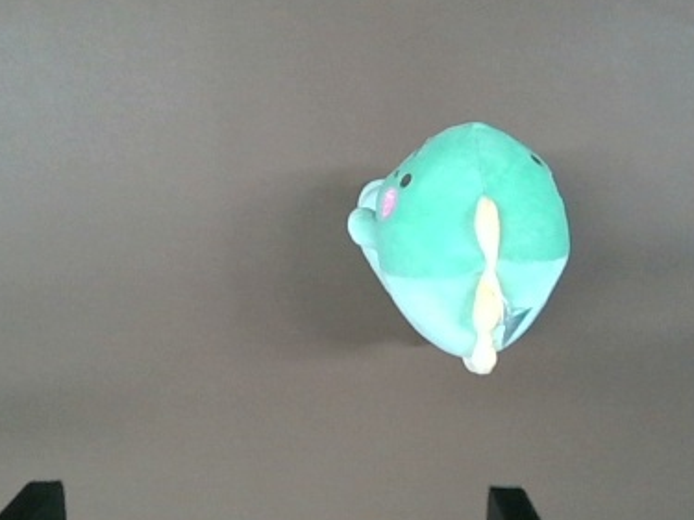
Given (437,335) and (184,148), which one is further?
(184,148)

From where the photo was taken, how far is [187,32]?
0.52 metres

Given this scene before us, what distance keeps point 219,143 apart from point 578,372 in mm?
323

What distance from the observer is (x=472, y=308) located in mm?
364

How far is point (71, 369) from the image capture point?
1.835ft

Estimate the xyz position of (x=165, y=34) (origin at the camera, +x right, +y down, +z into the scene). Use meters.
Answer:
(-0.133, -0.165, 0.517)

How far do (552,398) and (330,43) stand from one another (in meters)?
0.32

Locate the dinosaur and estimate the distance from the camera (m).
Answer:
[470, 243], 0.358 m

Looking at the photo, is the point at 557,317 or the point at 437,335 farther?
the point at 557,317

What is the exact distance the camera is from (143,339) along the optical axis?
555 millimetres

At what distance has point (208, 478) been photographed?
1.878 ft

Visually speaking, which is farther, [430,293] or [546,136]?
[546,136]

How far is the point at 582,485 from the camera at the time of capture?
568 millimetres

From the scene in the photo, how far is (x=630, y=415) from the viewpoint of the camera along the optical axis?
1.832 ft

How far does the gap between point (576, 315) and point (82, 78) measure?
411mm

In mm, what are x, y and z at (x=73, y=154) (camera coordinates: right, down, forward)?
(-207, -79, 532)

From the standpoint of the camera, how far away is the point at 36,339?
21.89 inches
